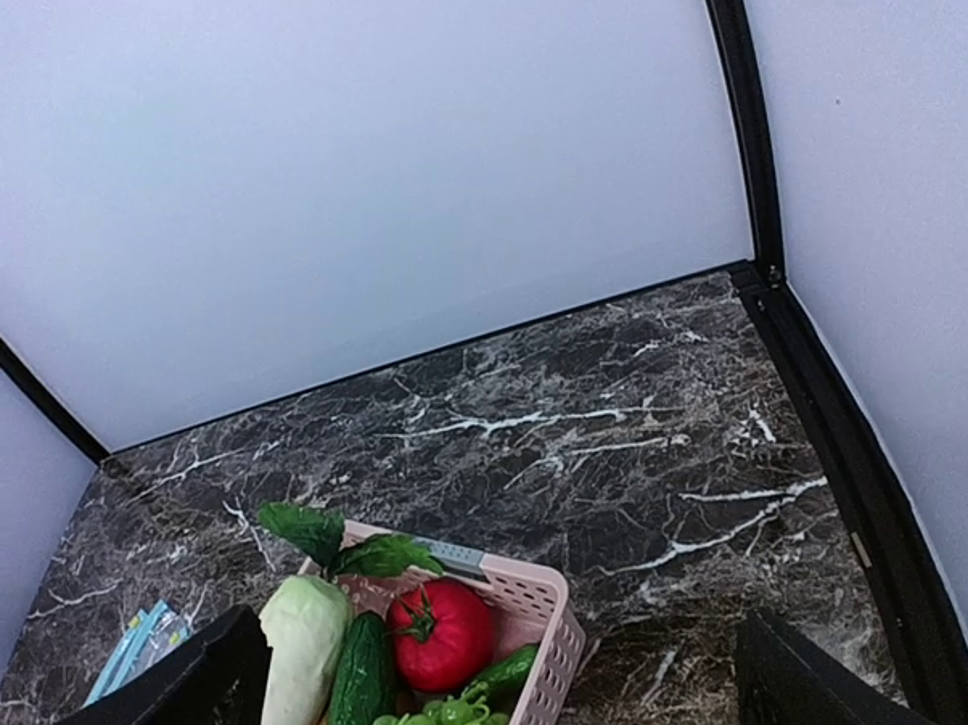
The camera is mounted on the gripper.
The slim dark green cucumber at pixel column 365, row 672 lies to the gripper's left.
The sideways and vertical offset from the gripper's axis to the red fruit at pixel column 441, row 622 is 1.5in to the left and 8.1in down.
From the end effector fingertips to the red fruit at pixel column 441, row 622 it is 10.5in.
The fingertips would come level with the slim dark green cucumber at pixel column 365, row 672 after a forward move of 4.9in.
